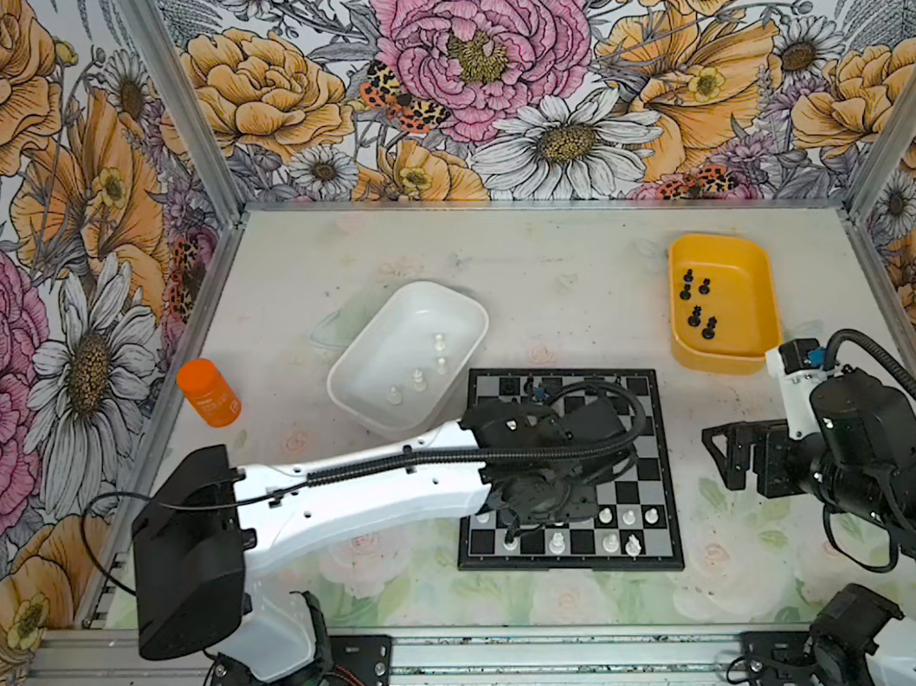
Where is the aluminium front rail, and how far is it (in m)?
(651, 671), 0.768 m
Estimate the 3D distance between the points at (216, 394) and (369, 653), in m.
0.391
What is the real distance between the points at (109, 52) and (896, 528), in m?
1.080
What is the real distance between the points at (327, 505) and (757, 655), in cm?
58.1
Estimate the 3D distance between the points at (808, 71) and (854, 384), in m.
0.714
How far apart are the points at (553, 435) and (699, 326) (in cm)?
54.0
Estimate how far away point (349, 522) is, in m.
0.461
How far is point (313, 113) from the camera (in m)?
1.132
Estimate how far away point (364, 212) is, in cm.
126.6
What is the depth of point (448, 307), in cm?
104.0
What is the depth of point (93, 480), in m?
0.871
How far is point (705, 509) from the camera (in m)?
0.878
